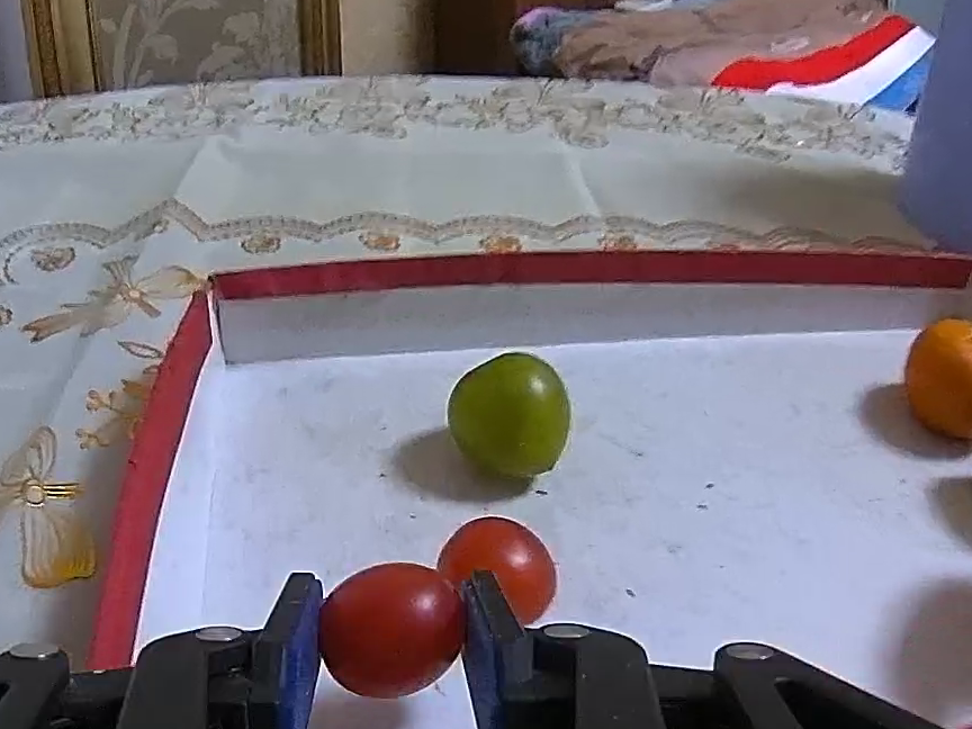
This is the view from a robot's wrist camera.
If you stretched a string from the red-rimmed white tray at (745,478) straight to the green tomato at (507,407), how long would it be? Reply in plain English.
About 3.1 in.
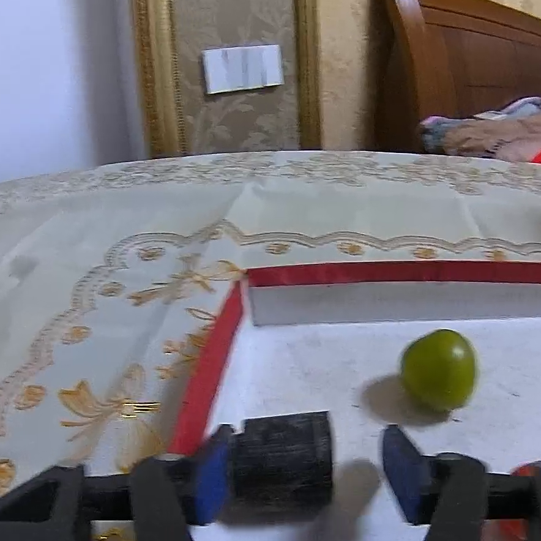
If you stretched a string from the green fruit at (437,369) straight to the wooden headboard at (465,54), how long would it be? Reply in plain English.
About 50.5 in.
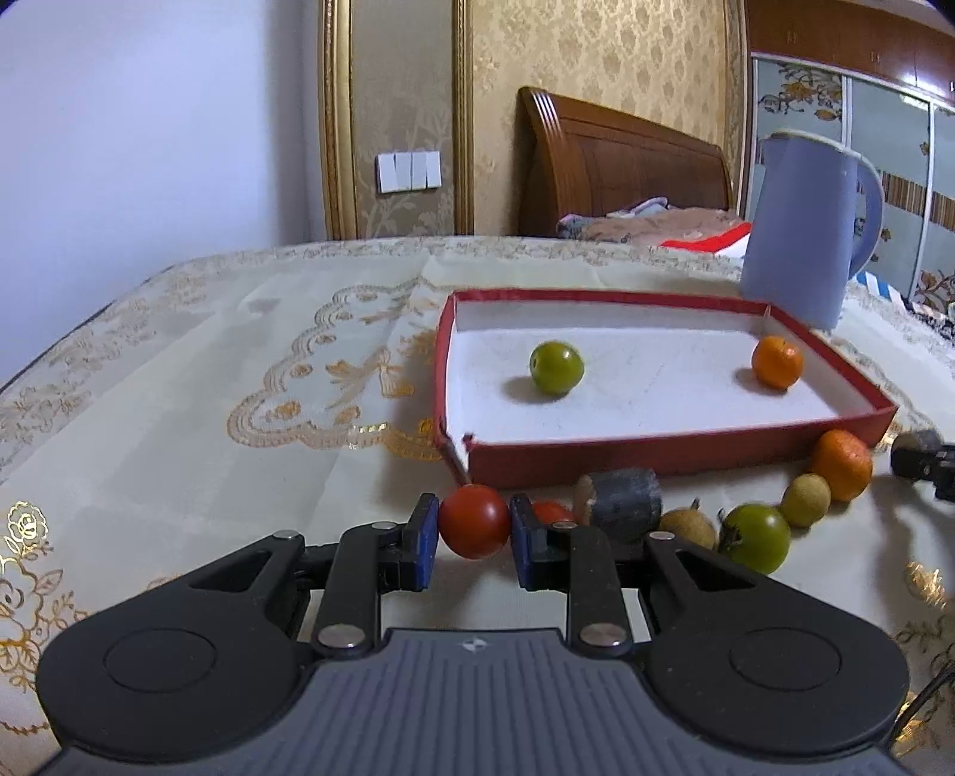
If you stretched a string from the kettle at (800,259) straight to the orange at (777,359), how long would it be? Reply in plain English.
About 9.3 in.
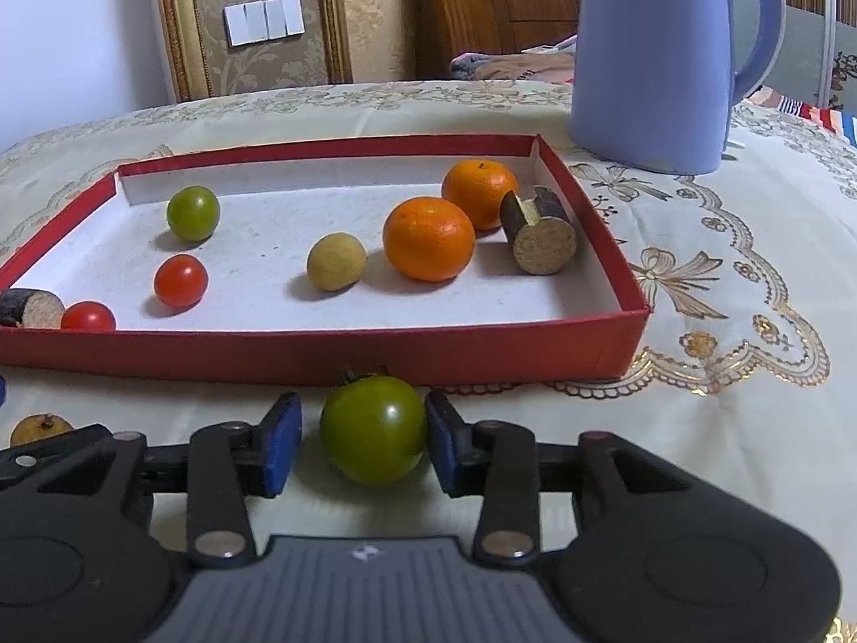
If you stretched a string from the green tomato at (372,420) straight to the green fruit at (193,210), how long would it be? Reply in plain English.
About 8.0 in.
